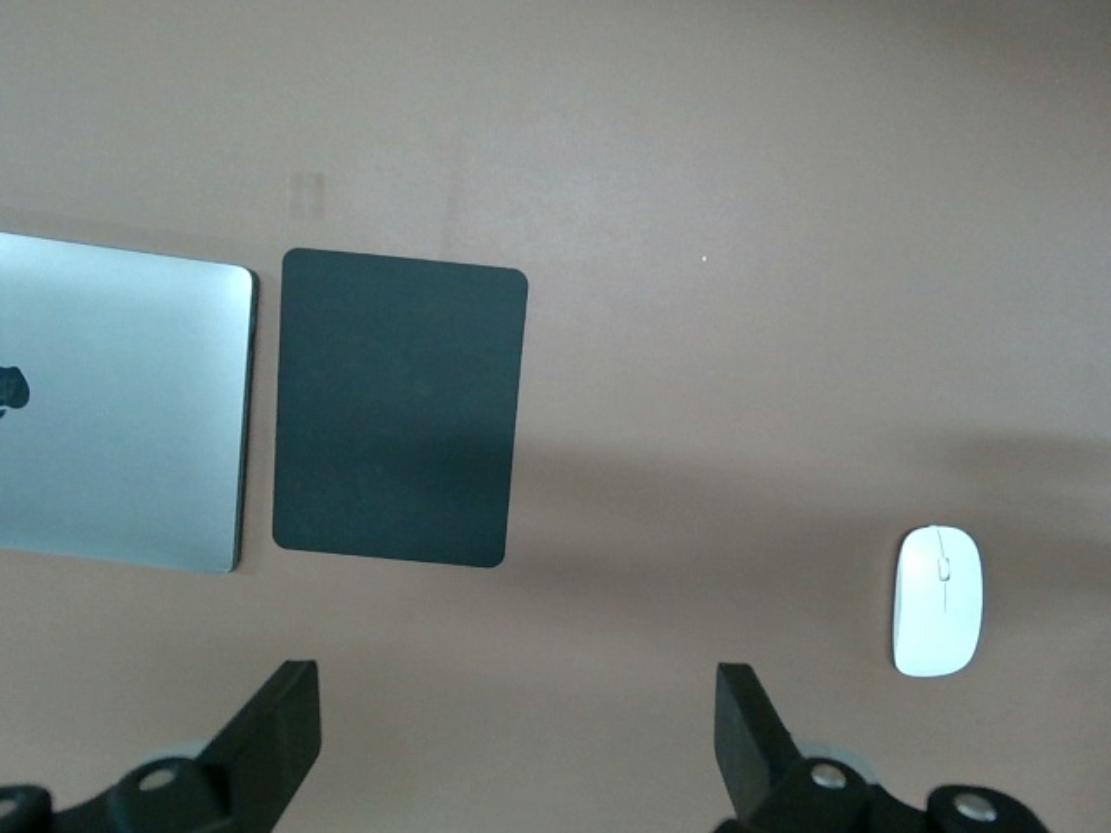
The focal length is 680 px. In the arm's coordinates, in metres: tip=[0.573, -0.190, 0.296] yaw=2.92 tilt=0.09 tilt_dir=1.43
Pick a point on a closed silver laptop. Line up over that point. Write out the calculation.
Closed silver laptop: at (113, 419)
Where the gripper would land: (542, 439)
Offset right in the image ≈ -0.284 m
Offset up in the image ≈ 0.023 m
Image right, in the arm's axes = (cos(yaw), sin(yaw)) = (cos(2.92), sin(2.92)) = (-0.976, 0.220)
Image up, in the arm's axes = (-sin(yaw), cos(yaw)) = (-0.220, -0.976)
Move = offset right × image right + offset up × image up = -0.284 × (-0.976, 0.220) + 0.023 × (-0.220, -0.976) = (0.272, -0.085) m
New position = tip + move = (0.573, -0.190) + (0.272, -0.085) = (0.845, -0.275) m
Distance to move = √(0.272² + (-0.085)²) = 0.285 m
Already lined up (within 0.02 m)? 0.285 ≥ 0.02, so no
